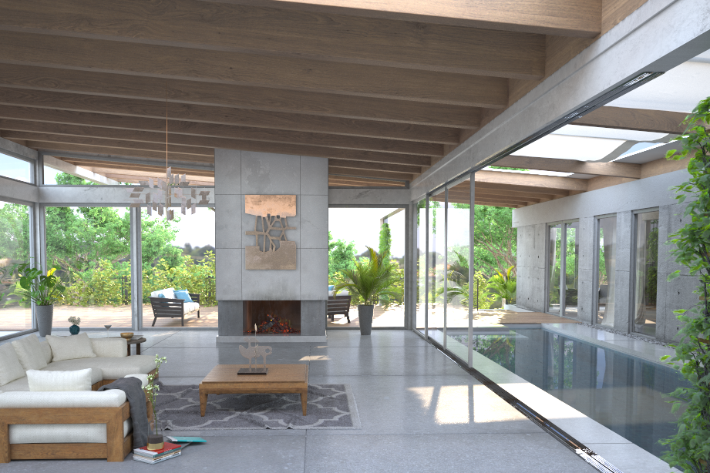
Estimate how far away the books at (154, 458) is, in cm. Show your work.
Opposite edges: (132, 454), (181, 454)
Physical size ≈ 37.6 cm
Apparent size = 181 − 132 = 49 px
Focal length ≈ 680 px
Distance = focal length × physical size ÷ apparent size = 680 × 37.6 ÷ 49 = 521.8 cm
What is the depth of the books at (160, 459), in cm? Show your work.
Opposite edges: (132, 458), (180, 455)
Physical size ≈ 37.0 cm
Apparent size = √((180 − 132)² + (458 − 455)²) = 48 px
Distance = focal length × physical size ÷ apparent size = 680 × 37.0 ÷ 48 = 524.2 cm
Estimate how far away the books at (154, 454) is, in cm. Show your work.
Opposite edges: (133, 454), (180, 452)
Physical size ≈ 36.7 cm
Apparent size = √((180 − 133)² + (454 − 452)²) = 47 px
Distance = focal length × physical size ÷ apparent size = 680 × 36.7 ÷ 47 = 531.0 cm
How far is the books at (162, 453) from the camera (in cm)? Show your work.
Opposite edges: (133, 453), (180, 451)
Physical size ≈ 36.4 cm
Apparent size = √((180 − 133)² + (453 − 451)²) = 47 px
Distance = focal length × physical size ÷ apparent size = 680 × 36.4 ÷ 47 = 526.6 cm
